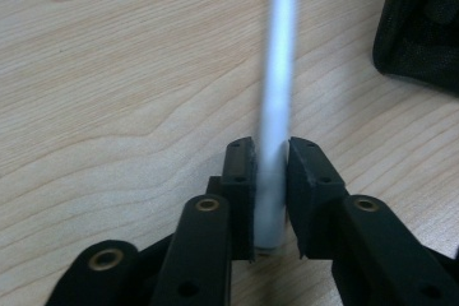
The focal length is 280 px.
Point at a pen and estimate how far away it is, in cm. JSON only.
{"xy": [276, 96], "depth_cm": 10.5}
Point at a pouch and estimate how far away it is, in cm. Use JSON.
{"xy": [450, 45], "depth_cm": 9.8}
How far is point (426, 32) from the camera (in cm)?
9.9
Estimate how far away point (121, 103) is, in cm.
13.3
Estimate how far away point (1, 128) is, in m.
0.132
